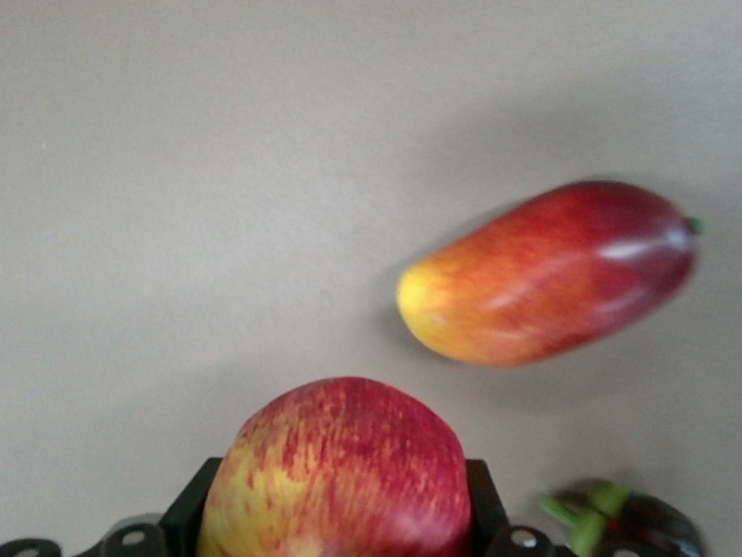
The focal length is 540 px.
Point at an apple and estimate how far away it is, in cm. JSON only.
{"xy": [338, 513], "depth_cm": 11.3}
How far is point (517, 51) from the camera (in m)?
0.243
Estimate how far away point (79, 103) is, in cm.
27.4
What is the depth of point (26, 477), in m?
0.321
